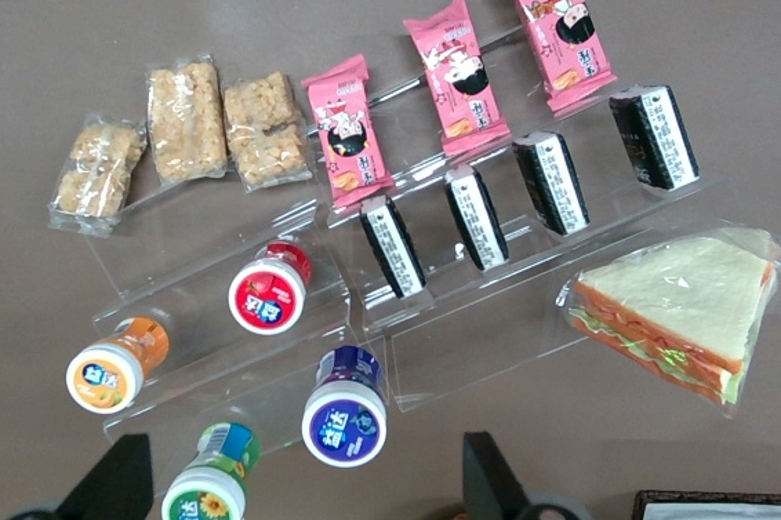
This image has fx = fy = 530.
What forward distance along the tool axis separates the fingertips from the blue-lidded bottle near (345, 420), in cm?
17.7 cm.
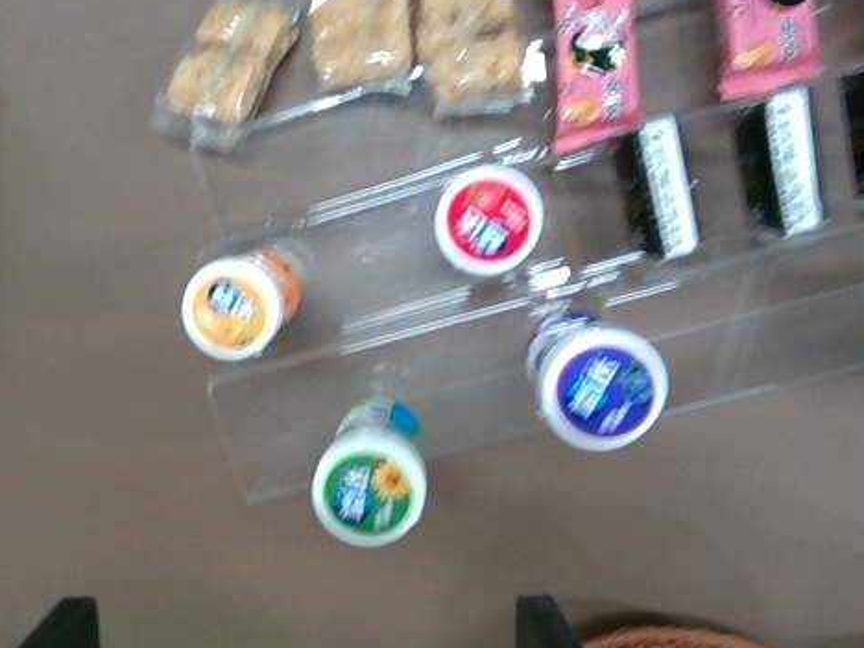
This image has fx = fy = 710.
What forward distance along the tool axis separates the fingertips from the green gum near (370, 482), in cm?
18.7 cm.
